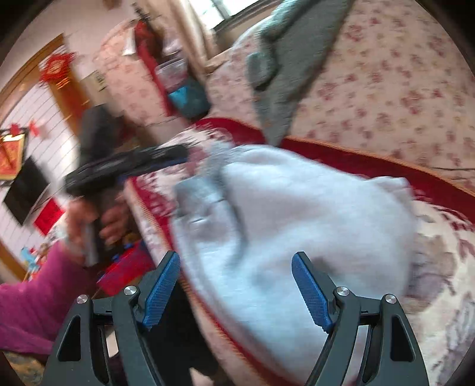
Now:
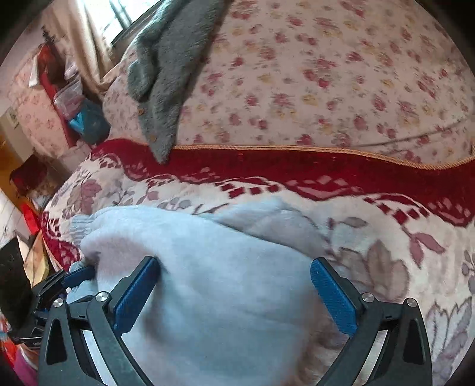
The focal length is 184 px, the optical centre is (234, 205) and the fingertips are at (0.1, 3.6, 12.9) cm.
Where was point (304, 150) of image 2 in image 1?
[395, 162]
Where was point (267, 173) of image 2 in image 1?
[368, 174]
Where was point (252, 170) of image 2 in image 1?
[356, 169]
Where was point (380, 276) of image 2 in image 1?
[439, 257]
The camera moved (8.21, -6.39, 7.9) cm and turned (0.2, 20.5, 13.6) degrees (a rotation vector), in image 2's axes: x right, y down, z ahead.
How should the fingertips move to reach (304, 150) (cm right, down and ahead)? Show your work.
Same point in image 1: (395, 162)
Lens distortion: too large to triangulate
Depth by eye ≈ 31.7 cm
Right of the camera ≈ 13.1 cm
Down from the camera ≈ -10.2 cm
Offset = (right, down, depth) - fingertips = (13.1, -10.2, 31.7) - (0.1, 3.6, 12.9) = (13.0, -13.8, 18.8) cm
Between the fingers? no
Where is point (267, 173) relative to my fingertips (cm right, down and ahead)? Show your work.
Same point in image 1: (368, 174)
Lens distortion: too large to triangulate
Depth by eye ≈ 33.6 cm
Right of the camera = (x - centre x) × depth / focal length = (267 - 234) × 33.6 / 184 = 6.0 cm
Down from the camera = (y - centre y) × depth / focal length = (173 - 205) × 33.6 / 184 = -5.8 cm
Offset = (right, down, depth) - fingertips = (6.0, -5.8, 33.6) - (0.1, 3.6, 12.9) = (5.9, -9.4, 20.7) cm
Between the fingers? no
